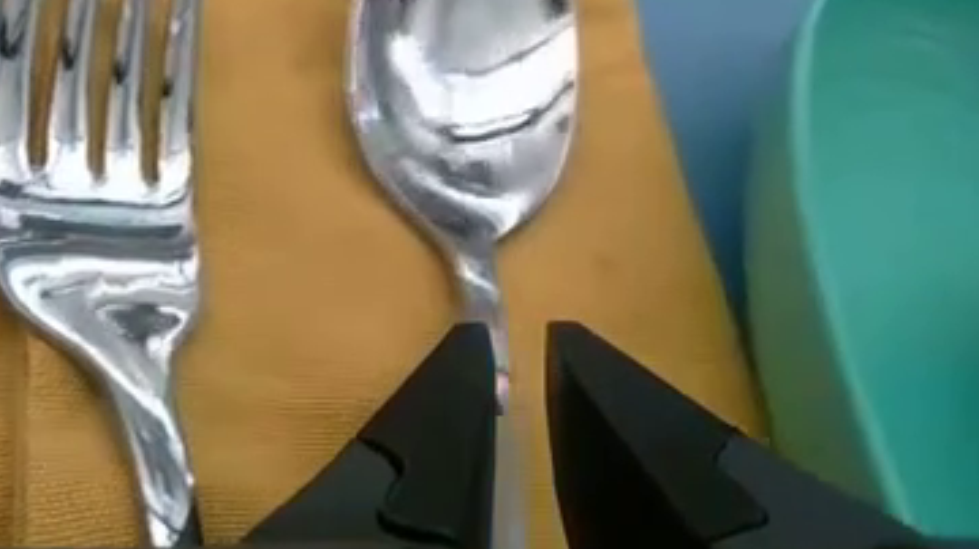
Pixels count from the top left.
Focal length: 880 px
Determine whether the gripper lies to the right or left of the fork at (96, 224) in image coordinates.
Right
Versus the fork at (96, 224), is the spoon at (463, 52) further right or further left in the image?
Right
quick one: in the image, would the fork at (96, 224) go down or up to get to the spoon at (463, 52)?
Up
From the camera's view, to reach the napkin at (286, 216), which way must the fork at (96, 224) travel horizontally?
Right
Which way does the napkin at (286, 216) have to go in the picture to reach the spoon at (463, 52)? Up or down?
Up
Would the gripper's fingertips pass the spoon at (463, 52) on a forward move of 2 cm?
Nope
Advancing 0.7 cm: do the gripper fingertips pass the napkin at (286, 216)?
Nope
